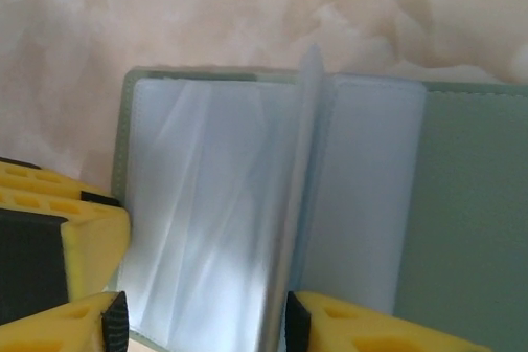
need to line the fingers up with the matt sage-green bifold card holder near column 468, row 282, which way, left or right? -> Right, I think.
the depth at the matt sage-green bifold card holder near column 468, row 282? -> That's 0.104 m.
